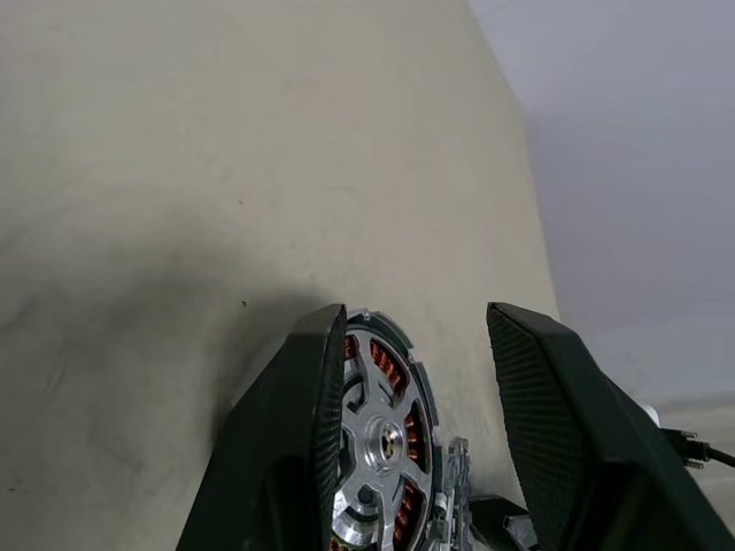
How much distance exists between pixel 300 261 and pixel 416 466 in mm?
90

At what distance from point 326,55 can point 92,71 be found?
0.144 meters

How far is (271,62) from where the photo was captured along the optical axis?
0.639 ft

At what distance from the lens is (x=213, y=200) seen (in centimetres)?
14.6

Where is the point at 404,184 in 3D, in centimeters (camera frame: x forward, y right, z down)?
(28.6, 2.3, -6.0)

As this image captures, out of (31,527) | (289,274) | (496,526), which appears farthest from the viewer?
(496,526)

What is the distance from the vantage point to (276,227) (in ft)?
0.563

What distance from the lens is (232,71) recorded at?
0.172 meters

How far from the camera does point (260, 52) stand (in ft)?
0.623

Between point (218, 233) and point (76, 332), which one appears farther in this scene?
point (218, 233)

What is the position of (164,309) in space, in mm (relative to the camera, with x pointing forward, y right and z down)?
(123, -55, 8)

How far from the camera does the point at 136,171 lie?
124 mm

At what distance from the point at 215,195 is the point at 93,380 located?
0.223 ft

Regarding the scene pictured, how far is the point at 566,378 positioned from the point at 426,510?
0.399 feet

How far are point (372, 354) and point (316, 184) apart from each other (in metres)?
0.081

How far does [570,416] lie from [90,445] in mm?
100

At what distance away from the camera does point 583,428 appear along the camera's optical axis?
6.2 cm

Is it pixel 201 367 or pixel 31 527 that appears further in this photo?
pixel 201 367

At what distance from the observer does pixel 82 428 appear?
10.0cm

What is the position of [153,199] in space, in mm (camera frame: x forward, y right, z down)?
(127, -61, -22)

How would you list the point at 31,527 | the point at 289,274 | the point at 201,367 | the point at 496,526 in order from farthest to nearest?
the point at 496,526 → the point at 289,274 → the point at 201,367 → the point at 31,527

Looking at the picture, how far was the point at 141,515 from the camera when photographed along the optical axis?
0.349ft

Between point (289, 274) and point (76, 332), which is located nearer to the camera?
point (76, 332)
